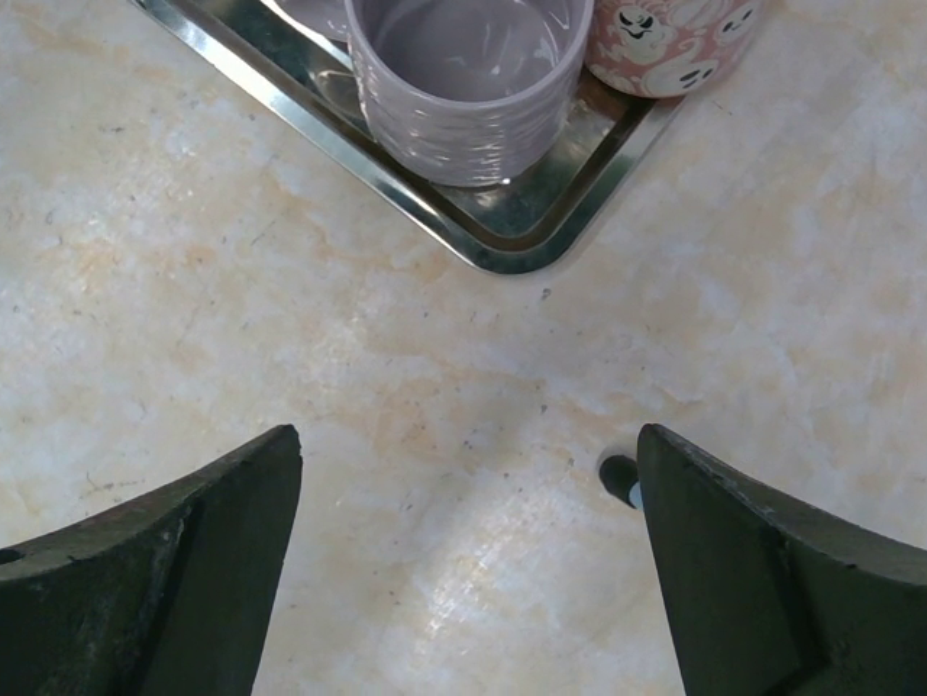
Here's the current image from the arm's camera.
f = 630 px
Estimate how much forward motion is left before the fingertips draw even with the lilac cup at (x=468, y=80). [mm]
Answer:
Approximately 217 millimetres.
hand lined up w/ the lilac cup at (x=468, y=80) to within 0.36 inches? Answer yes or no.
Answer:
no
